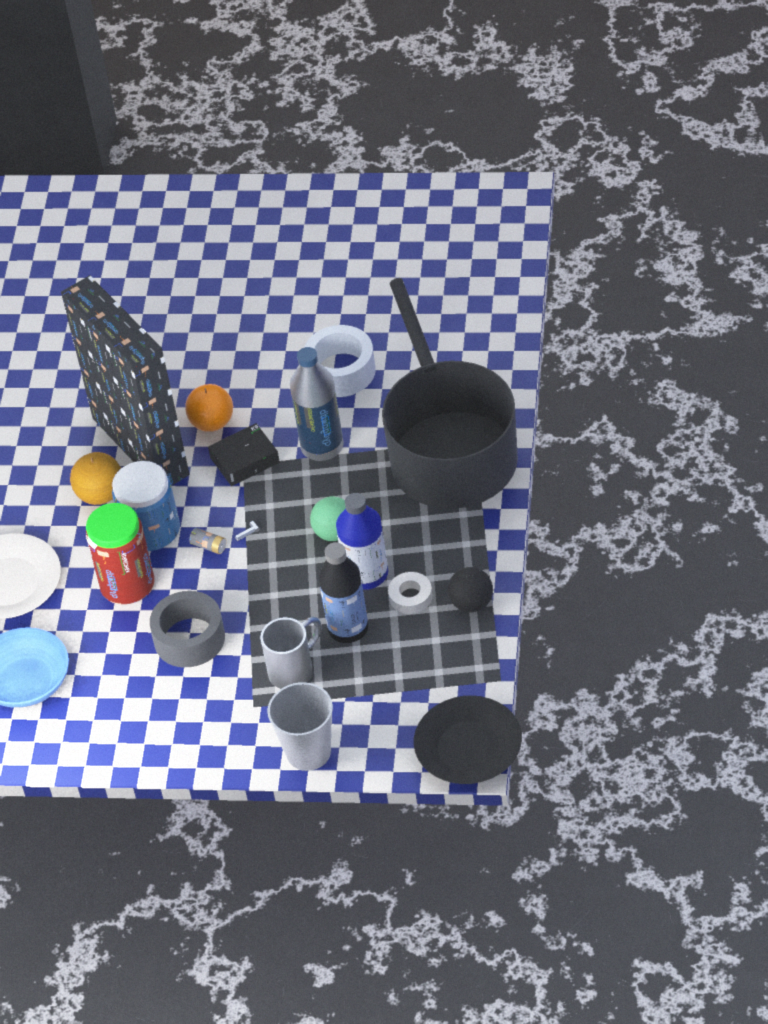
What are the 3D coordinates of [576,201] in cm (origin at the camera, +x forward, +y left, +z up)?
(591.8, -37.0, 59.6)

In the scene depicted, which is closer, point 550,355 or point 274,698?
point 274,698

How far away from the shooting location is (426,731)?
4357mm

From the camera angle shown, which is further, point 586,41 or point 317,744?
point 586,41

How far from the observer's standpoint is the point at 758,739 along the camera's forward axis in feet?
16.64

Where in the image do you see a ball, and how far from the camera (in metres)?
(327, 517), 4.568 metres

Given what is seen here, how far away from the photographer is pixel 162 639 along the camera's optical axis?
4466 mm

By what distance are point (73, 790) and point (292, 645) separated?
37.9cm

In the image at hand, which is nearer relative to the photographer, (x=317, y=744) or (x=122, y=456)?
(x=317, y=744)

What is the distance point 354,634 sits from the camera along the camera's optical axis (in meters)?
4.48

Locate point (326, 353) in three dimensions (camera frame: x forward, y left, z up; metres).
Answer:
(4.851, 0.091, 0.250)

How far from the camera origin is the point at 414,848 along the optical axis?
4998 mm

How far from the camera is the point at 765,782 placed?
5016mm

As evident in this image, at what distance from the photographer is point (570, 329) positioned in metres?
5.70

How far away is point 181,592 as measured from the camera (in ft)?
14.83

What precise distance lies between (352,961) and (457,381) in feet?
3.08

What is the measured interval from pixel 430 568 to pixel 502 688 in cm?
25.0

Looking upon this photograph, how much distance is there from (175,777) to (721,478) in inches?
57.55

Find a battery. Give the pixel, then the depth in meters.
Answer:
[207, 540], 4.610 meters
